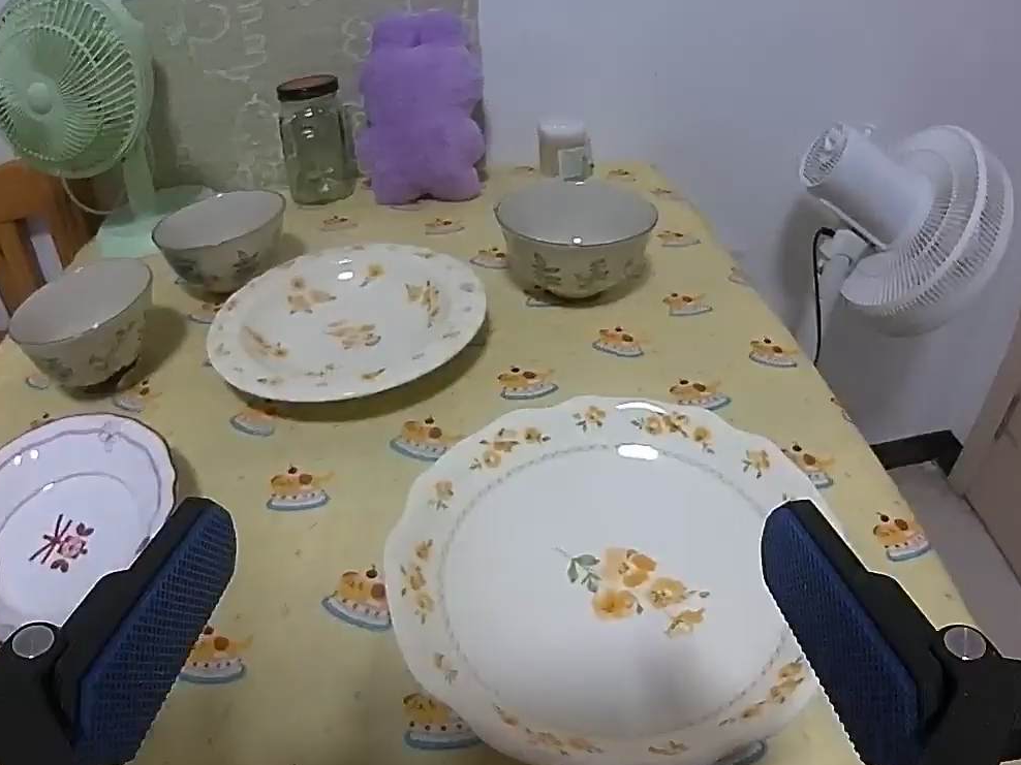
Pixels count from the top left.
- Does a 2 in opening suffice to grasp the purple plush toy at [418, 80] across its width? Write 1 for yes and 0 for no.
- 0
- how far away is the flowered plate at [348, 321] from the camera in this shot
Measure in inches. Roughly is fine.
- Estimated at 19 in.
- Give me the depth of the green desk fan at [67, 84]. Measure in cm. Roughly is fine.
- It's roughly 48 cm from the lens.
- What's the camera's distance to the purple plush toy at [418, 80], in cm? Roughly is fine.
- That's 65 cm.
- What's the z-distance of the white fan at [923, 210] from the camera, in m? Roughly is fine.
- Close to 0.63 m.
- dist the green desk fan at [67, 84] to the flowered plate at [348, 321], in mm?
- 372 mm or so.
